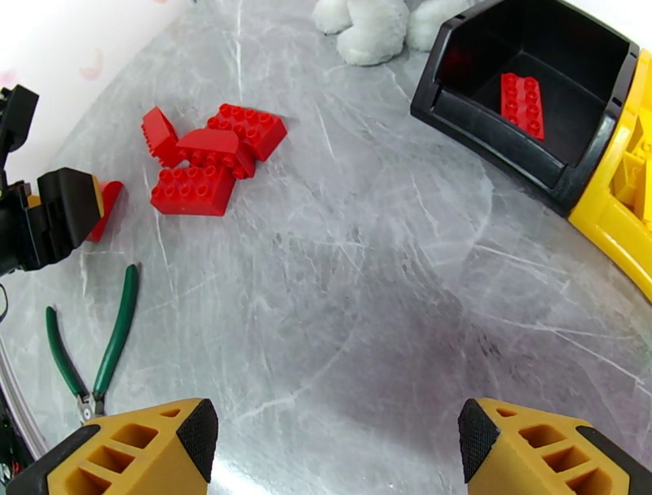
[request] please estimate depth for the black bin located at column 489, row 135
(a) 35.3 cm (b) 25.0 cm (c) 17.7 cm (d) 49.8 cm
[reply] (c) 17.7 cm
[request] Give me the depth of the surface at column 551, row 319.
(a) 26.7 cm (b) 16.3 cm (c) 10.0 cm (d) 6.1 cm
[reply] (b) 16.3 cm
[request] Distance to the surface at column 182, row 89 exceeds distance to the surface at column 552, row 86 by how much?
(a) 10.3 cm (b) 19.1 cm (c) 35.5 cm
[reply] (a) 10.3 cm
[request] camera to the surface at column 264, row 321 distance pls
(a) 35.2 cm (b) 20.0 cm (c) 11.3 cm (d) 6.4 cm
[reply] (b) 20.0 cm
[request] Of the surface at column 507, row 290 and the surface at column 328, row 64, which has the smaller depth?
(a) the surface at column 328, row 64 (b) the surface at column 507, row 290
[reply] (b) the surface at column 507, row 290
